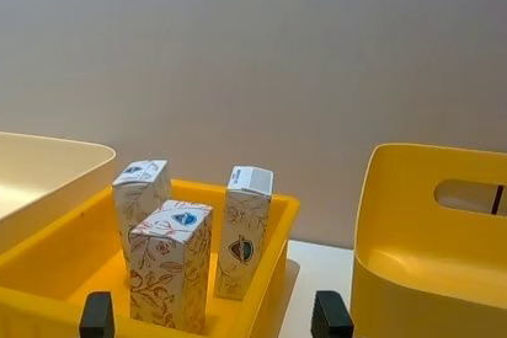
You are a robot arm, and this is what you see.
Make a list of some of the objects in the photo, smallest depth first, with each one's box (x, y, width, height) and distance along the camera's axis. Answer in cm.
1. small patterned box: [129, 200, 83, 133]; 29.0 cm
2. small patterned box: [214, 166, 59, 134]; 36.9 cm
3. small patterned box: [112, 160, 59, 104]; 37.8 cm

